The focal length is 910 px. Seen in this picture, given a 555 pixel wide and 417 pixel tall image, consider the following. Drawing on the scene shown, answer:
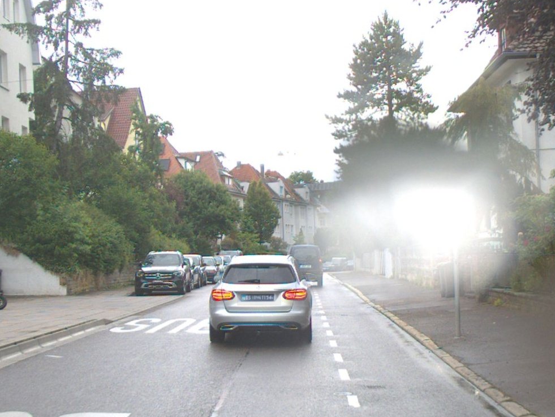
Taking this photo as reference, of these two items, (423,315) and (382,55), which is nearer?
(423,315)

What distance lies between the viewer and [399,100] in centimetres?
6121

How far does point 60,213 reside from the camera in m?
34.8

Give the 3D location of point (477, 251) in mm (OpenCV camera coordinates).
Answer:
(5050, 1031, 22799)

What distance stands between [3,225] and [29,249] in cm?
150

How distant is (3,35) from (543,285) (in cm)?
3321

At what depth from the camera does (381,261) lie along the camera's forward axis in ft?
183

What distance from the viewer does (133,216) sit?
4509 centimetres

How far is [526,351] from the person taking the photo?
1194 cm

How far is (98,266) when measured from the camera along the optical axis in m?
37.7

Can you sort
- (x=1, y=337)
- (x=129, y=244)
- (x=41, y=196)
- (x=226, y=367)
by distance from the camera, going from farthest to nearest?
1. (x=129, y=244)
2. (x=41, y=196)
3. (x=1, y=337)
4. (x=226, y=367)

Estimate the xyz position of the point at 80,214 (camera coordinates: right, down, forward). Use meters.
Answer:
(-7.43, 0.23, 34.81)

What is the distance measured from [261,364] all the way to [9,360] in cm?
344

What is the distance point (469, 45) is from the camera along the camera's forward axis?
12063 millimetres

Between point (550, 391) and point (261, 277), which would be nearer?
point (550, 391)

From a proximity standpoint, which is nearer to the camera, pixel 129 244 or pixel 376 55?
pixel 129 244

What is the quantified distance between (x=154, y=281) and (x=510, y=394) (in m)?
26.0

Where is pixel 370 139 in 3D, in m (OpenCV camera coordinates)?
(6.31, -4.46, 61.87)

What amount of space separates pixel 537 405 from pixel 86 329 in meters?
11.1

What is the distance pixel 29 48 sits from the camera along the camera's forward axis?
48145 millimetres

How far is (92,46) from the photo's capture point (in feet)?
138

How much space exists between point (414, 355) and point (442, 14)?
17.6 ft

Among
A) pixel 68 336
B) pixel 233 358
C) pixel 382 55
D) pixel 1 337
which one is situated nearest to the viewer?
pixel 233 358
